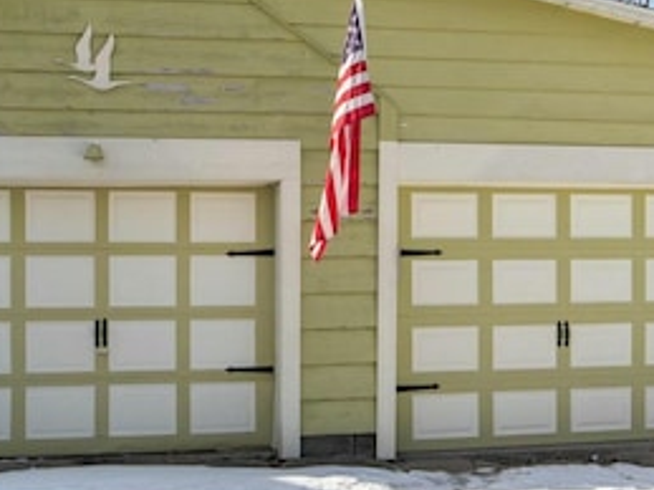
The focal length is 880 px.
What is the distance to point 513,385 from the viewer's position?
674cm

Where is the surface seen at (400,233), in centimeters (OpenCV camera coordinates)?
(54, -8, 656)

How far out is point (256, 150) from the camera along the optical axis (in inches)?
246

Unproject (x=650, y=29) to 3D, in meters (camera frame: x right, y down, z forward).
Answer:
(2.43, -1.62, 6.70)

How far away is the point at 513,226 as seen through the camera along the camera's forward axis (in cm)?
676

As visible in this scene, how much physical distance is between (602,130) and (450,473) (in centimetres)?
281

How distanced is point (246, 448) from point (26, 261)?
207cm

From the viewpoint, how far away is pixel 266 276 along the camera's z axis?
6.53 metres

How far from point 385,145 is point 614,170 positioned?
5.85ft

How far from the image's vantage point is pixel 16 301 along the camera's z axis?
6272 mm

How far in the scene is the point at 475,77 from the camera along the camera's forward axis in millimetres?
6530

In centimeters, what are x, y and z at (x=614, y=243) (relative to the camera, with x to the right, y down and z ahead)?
(224, -1, 689)

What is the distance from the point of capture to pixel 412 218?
21.6ft

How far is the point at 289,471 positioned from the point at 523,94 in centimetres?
322

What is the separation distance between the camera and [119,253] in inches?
251

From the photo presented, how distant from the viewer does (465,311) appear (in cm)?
668

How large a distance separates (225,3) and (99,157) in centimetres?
141

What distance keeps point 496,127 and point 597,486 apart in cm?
263
